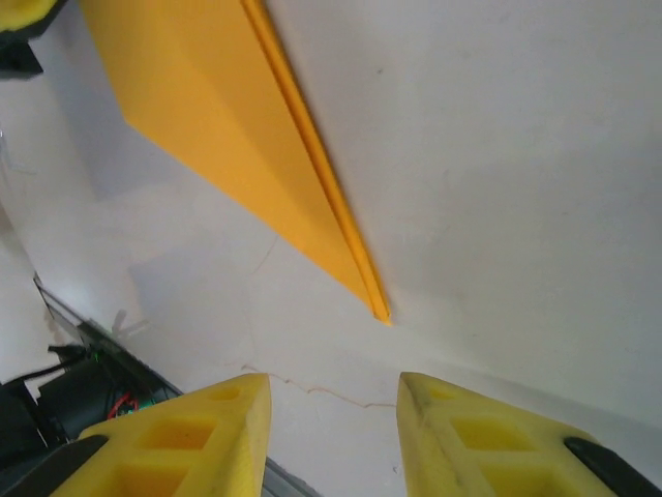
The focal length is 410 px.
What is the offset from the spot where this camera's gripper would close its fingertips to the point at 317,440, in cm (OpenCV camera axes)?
(-0.7, 5.0, 8.1)

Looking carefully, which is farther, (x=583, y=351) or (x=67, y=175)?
(x=67, y=175)

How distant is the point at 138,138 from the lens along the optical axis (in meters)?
0.17

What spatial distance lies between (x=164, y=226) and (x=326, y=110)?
4.90 inches

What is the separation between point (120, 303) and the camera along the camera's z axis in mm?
310

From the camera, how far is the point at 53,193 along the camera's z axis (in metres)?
0.32

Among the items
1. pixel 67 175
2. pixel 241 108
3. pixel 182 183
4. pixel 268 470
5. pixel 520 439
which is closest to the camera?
pixel 520 439

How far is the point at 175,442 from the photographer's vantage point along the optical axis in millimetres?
73

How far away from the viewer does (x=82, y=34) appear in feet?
0.56

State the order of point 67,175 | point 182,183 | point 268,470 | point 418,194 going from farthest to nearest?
point 67,175
point 268,470
point 182,183
point 418,194

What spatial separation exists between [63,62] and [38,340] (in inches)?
22.72

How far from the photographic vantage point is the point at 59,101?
0.22 meters

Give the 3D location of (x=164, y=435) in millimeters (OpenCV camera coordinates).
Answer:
(-29, 33, 71)

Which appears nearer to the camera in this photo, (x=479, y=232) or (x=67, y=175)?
(x=479, y=232)

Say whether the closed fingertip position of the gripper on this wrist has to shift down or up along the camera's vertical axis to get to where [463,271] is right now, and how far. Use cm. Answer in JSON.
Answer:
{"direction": "up", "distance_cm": 2.8}

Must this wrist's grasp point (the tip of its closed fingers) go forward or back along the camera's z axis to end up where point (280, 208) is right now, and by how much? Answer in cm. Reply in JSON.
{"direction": "forward", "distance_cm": 3.1}

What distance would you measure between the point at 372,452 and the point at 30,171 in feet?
1.18

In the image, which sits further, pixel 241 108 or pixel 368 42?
pixel 241 108

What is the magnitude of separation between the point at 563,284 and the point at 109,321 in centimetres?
38.5

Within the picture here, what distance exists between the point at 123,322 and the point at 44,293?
359 millimetres

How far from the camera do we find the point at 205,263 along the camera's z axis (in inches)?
7.03

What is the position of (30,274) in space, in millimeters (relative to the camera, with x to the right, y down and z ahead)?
(-444, 39, 599)

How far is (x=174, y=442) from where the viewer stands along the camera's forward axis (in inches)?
2.87

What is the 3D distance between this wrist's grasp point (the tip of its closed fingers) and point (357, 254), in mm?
36

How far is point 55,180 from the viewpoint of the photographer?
0.30 meters

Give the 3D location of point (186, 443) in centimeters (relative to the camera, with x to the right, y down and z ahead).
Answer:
(-2.6, 3.5, 7.3)

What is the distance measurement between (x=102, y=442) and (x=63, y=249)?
379mm
